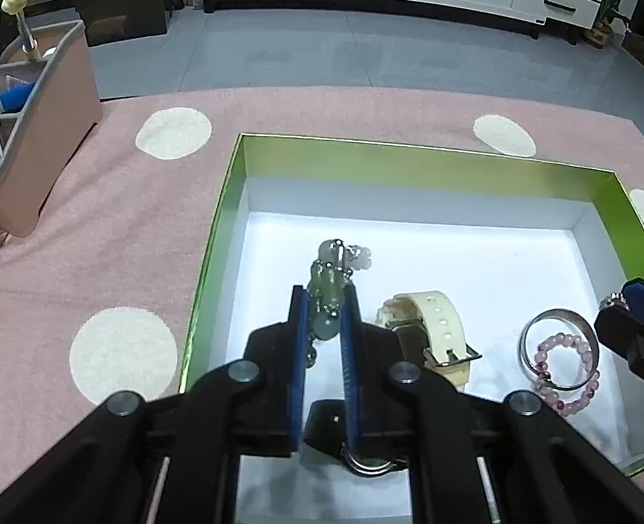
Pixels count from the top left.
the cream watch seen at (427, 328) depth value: 0.171 m
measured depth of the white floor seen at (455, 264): 0.266 m
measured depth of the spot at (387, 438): 0.072 m
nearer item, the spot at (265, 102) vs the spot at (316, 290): the spot at (316, 290)
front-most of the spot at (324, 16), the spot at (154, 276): the spot at (154, 276)
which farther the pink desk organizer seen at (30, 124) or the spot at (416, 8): the spot at (416, 8)
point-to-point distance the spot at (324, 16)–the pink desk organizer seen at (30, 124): 1.564 m
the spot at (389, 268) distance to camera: 0.261 m
